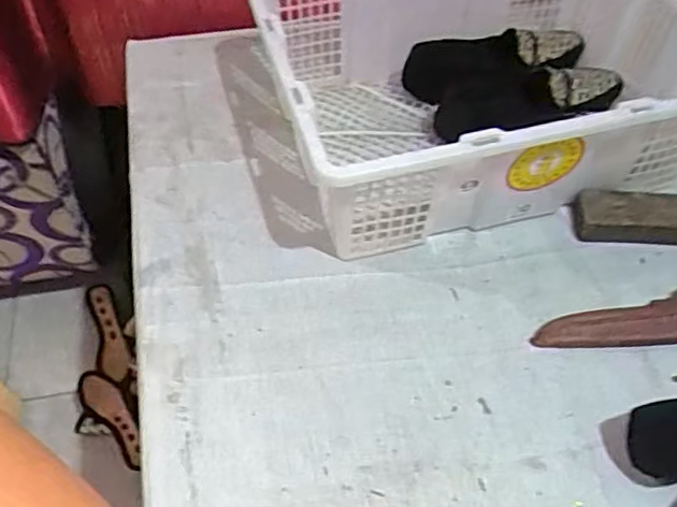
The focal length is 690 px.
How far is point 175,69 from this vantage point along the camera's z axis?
91.2 centimetres

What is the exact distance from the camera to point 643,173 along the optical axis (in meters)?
0.749

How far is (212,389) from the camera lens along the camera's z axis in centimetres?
63.8

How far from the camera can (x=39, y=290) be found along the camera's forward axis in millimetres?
1531

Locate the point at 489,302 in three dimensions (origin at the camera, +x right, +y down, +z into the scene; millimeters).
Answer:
(155, 50, 702)

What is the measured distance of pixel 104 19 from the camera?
102.5cm

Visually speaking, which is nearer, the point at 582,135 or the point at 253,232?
the point at 582,135

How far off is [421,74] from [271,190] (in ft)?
0.781

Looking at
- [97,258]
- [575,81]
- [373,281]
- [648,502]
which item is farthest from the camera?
[97,258]

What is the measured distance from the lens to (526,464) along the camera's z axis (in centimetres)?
59.7

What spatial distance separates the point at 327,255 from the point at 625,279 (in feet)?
1.033

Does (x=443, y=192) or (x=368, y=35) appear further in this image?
(x=368, y=35)

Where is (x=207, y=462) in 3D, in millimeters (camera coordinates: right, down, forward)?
(-113, 181, 595)

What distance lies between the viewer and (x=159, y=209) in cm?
77.8

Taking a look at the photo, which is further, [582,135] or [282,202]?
[282,202]

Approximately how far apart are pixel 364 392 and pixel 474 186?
0.233 meters

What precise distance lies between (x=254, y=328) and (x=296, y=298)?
55mm

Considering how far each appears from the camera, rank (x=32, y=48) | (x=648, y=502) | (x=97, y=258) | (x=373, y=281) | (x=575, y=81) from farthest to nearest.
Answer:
(x=97, y=258), (x=32, y=48), (x=575, y=81), (x=373, y=281), (x=648, y=502)

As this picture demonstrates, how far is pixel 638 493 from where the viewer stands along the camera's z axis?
0.580 metres

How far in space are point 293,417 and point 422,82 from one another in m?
0.452

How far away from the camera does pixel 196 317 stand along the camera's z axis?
682mm

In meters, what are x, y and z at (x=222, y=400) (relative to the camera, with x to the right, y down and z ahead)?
(-0.107, 0.135, 0.632)

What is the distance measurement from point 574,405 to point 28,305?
1.290 m
